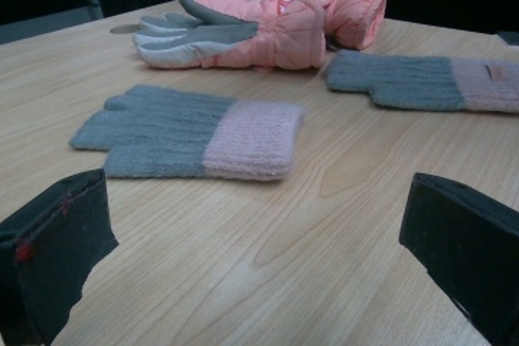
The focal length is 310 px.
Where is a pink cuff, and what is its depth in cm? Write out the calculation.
Location: (254, 142)
Edge pixels: (212, 137), (294, 144)
Apparent size = √((294 − 212)² + (144 − 137)²) = 82 px
Real size ≈ 5.3 cm
Depth = focal length × real size ÷ apparent size = 310 × 5.3 ÷ 82 = 20.0 cm
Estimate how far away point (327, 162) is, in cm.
20.1
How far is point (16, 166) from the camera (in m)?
0.210
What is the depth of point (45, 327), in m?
0.067
